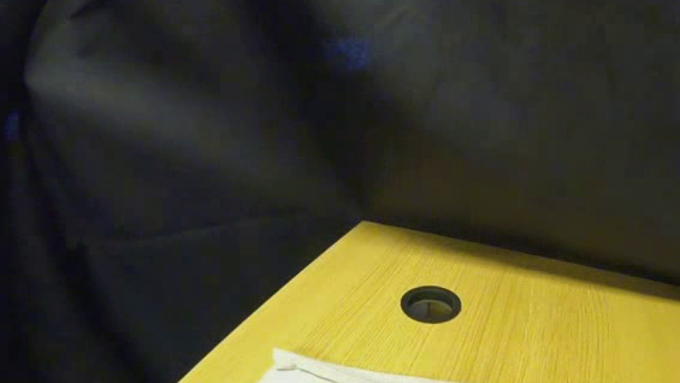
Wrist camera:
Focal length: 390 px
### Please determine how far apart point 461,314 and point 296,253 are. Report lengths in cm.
24.0

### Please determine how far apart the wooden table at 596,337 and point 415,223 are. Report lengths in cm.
24.0

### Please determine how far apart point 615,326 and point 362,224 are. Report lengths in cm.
31.4

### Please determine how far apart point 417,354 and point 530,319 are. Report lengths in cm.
10.7

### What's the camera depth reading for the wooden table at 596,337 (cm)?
24.1

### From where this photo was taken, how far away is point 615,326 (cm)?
24.8

